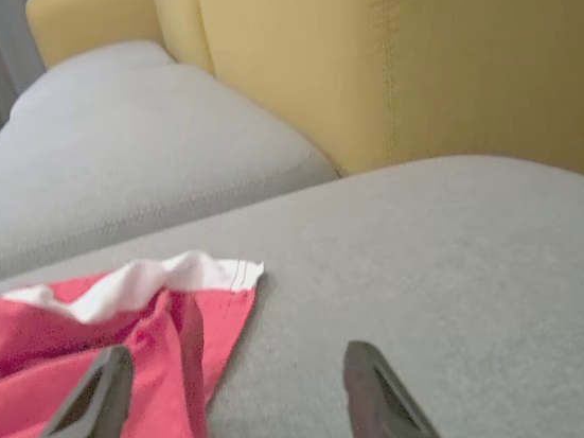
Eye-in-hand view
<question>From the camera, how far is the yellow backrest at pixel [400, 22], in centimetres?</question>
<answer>56.8 centimetres</answer>
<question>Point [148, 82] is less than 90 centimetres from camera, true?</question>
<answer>No</answer>
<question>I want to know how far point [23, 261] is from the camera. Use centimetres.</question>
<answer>54.8 centimetres</answer>
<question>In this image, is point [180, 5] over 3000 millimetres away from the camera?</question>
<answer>No</answer>
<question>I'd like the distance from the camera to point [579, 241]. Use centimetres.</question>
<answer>31.1 centimetres</answer>
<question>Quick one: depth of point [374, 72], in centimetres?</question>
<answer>59.9 centimetres</answer>
